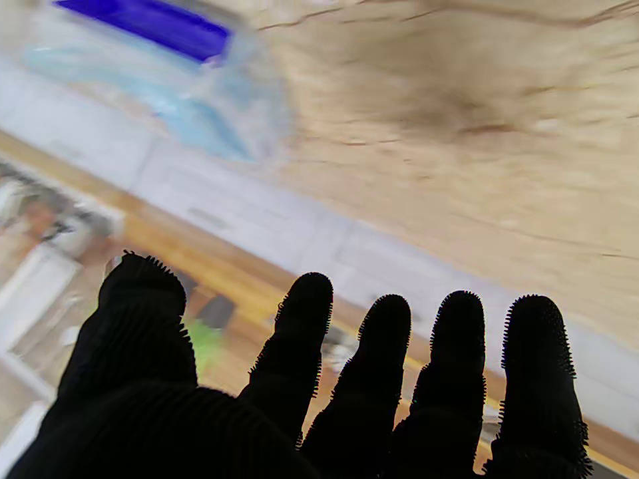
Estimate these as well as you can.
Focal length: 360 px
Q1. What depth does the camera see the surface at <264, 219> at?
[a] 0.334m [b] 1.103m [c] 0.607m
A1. c

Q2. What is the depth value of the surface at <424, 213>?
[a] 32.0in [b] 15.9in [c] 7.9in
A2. b

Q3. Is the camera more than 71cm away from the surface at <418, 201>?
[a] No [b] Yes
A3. a

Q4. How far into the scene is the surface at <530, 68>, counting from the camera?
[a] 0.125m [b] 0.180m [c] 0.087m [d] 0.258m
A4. b

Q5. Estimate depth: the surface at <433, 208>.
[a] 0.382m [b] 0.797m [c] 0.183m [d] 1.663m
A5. a

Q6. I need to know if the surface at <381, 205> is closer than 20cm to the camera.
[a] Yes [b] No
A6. b

